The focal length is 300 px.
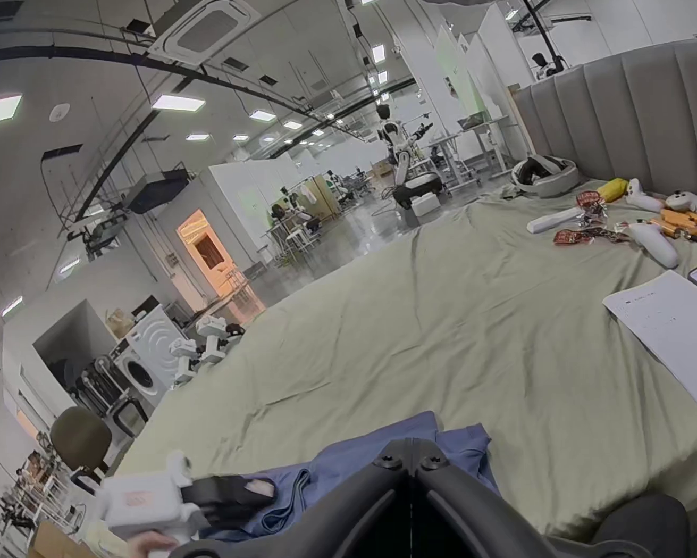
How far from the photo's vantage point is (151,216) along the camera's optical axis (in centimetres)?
728.6

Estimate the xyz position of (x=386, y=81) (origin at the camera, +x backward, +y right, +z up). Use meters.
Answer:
(-6.731, 0.718, 5.061)

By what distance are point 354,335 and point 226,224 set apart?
24.919 feet

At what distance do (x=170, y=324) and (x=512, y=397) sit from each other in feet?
10.738

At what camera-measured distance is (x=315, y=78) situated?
23.477 feet

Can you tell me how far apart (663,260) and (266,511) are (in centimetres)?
69.2

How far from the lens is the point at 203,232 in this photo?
7.556 m

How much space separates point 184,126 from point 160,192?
5.556 ft

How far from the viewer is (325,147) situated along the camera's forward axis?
748.8cm

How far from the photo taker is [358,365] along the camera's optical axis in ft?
1.838

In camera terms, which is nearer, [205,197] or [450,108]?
[450,108]

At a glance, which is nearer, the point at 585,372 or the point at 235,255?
the point at 585,372

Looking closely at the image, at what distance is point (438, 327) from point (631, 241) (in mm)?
417

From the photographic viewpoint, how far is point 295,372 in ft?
2.228

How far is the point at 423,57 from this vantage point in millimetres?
4959

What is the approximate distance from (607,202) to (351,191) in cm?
729.1

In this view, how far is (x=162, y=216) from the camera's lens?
7409 millimetres

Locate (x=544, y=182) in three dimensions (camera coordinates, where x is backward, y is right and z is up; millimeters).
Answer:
(-733, 554, 305)

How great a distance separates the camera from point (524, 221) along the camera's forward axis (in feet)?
2.329

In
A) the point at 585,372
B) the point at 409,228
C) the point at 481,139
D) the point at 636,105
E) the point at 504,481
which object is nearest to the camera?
the point at 504,481

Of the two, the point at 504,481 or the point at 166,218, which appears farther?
the point at 166,218

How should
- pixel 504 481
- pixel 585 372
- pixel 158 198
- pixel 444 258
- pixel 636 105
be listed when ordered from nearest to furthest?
pixel 504 481 → pixel 585 372 → pixel 636 105 → pixel 444 258 → pixel 158 198

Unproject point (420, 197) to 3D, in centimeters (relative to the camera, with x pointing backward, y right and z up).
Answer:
(-408.0, 96.6, 116.5)
